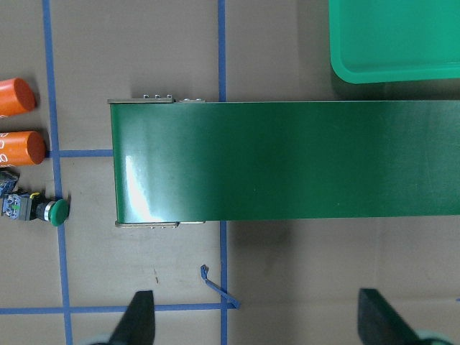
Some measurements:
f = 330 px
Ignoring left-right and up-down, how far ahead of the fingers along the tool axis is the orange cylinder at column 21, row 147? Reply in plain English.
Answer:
Looks like 27.9cm.
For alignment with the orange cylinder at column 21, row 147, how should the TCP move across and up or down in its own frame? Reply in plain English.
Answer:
Move 28.5cm left and 6.3cm up.
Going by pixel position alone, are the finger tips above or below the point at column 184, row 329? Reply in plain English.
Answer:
The finger tips appear above the point at column 184, row 329 in the image.
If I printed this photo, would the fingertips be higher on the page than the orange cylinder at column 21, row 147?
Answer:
No.
